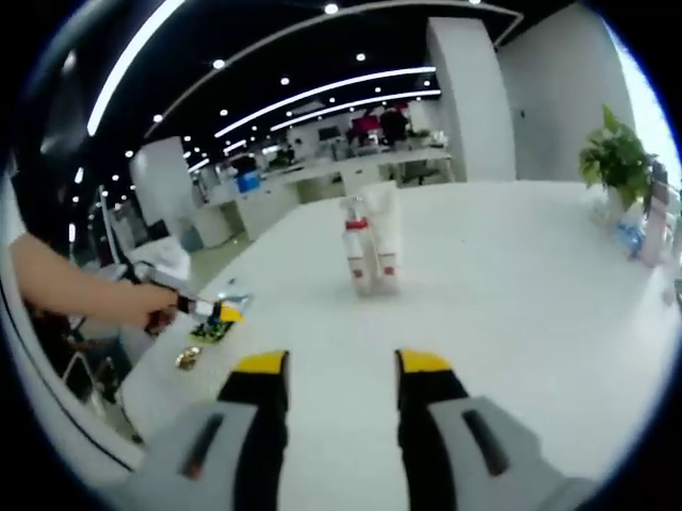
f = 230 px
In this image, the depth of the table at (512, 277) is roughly 32cm.
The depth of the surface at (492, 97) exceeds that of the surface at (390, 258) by 126cm.
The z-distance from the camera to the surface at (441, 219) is 60cm.
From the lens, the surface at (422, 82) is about 421cm away.
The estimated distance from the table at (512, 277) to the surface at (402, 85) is 603cm.
